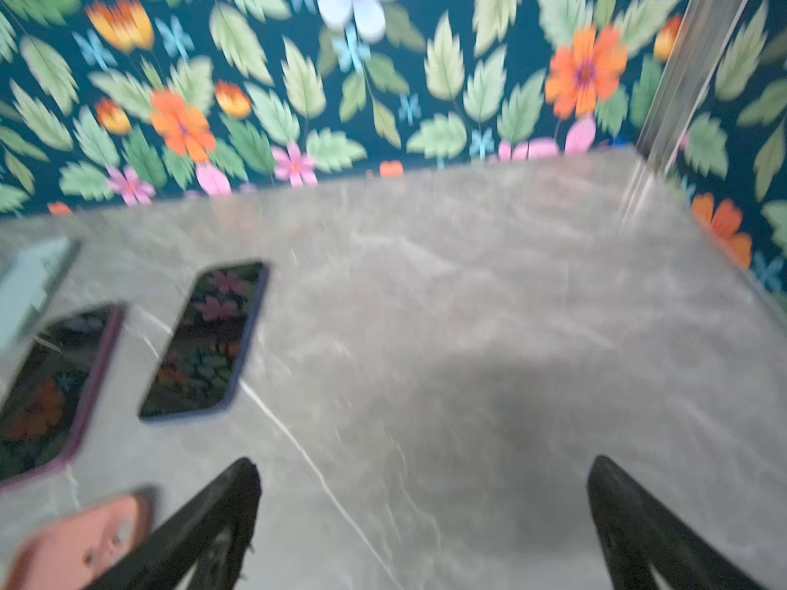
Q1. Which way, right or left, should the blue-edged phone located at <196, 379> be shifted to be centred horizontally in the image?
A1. right

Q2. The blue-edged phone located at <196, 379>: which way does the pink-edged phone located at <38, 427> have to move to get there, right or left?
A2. right

